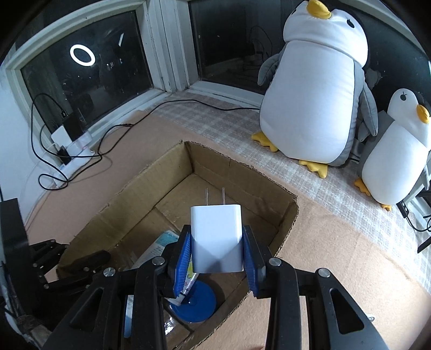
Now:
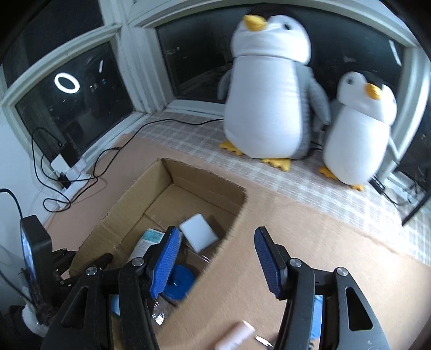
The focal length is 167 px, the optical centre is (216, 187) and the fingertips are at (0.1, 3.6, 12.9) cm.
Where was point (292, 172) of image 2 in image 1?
[328, 180]
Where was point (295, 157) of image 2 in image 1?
[334, 164]
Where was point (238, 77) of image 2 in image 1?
[288, 63]
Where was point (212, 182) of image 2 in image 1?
[248, 180]
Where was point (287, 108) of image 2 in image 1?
[340, 109]
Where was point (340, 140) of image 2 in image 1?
[384, 155]
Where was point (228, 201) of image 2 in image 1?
[265, 205]
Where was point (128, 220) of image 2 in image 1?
[134, 213]
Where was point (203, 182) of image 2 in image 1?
[236, 178]
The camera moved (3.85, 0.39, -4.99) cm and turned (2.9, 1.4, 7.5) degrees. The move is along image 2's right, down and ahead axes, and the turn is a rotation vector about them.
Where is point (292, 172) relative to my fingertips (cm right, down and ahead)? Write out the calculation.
Match in image 1: (328, 180)
Lens distortion: too large to triangulate
Depth ≈ 28.9 cm
Right of the camera ≈ 14.4 cm
Down from the camera ≈ -2.7 cm
From the fingertips = (right, down, depth) − fingertips = (14.4, -2.7, 28.9) − (0.1, 3.6, 12.9) = (14.3, -6.3, 16.0) cm
Between the fingers? no
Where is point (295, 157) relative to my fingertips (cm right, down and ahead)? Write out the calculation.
Match in image 1: (334, 164)
Lens distortion: too large to triangulate
Depth ≈ 28.7 cm
Right of the camera ≈ 15.1 cm
Down from the camera ≈ -5.7 cm
From the fingertips = (right, down, depth) − fingertips = (15.1, -5.7, 28.7) − (0.1, 3.6, 12.9) = (15.0, -9.3, 15.8) cm
Between the fingers? no
